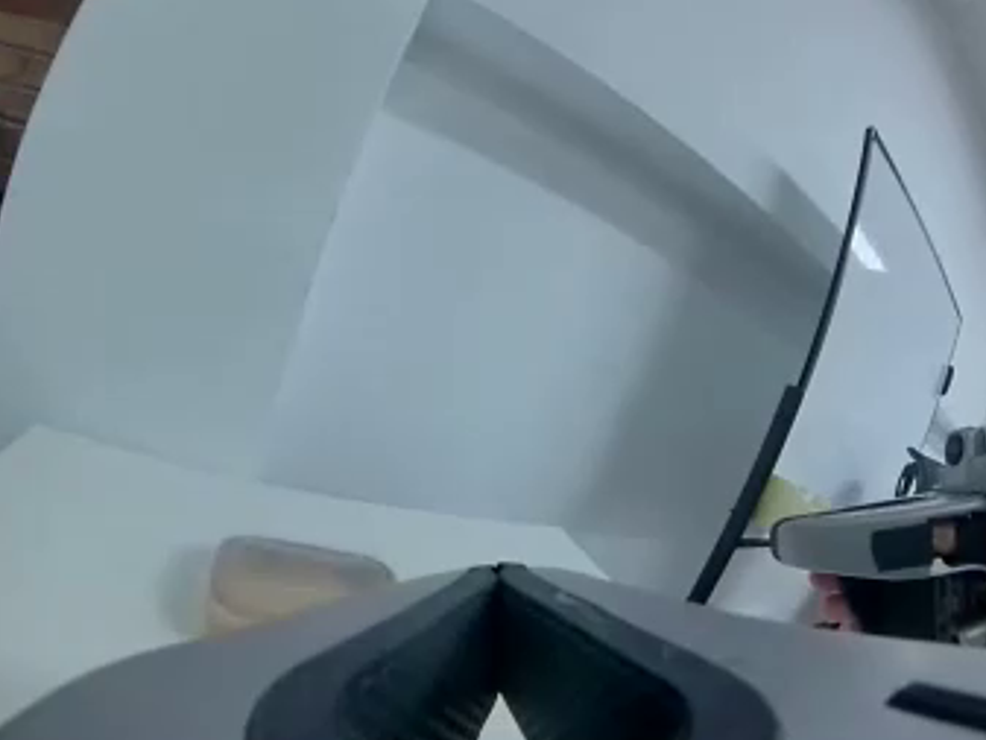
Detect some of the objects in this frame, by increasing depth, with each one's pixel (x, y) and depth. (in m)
clear plastic container: [256, 583]; 0.306 m
whiteboard: [867, 393]; 0.864 m

